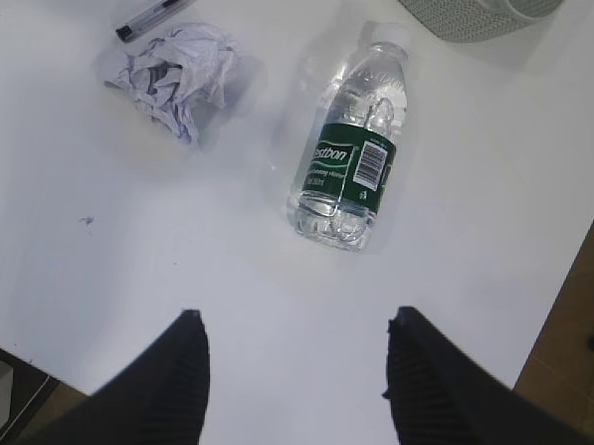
Question: What distance lies between the bottle near [337, 201] and the tips of the gripper? Give it in metres. Digits only.
Answer: 0.227

Question: What two moves in the plane perpendicular to the gripper's axis would put the TCP in line with the white cap near [393, 34]? Give it in metres.
Answer: right 0.081, then up 0.047

Question: How far must you still advance to be level with the white cap near [393, 34]? Give it in metres. Digits only.
Answer: 0.303

